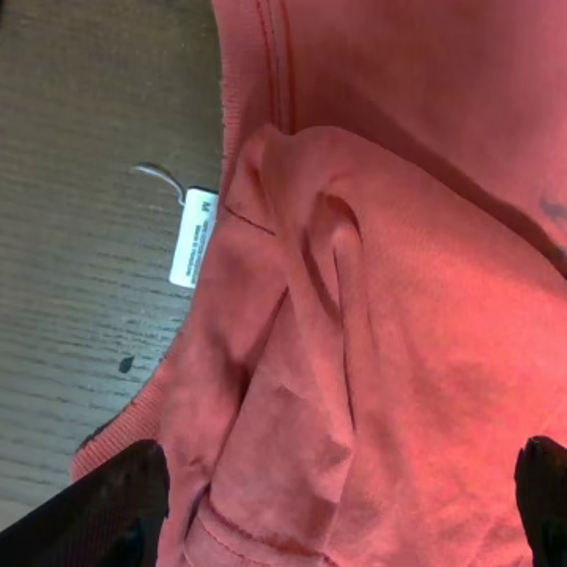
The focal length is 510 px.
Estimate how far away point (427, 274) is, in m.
0.16
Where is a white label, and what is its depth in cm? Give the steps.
Position in the image: (202, 199)
Endpoints: (184, 285), (204, 189)
Span in pixels = sqrt((204 - 184)^2 + (285 - 189)^2) = 98 px
Actual span: about 3.2 cm
Distance from the camera = focal length * actual span / span in pixels = 510 * 3.2 / 98 = 16.7 cm
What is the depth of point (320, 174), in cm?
15.2
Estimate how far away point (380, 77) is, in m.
0.16
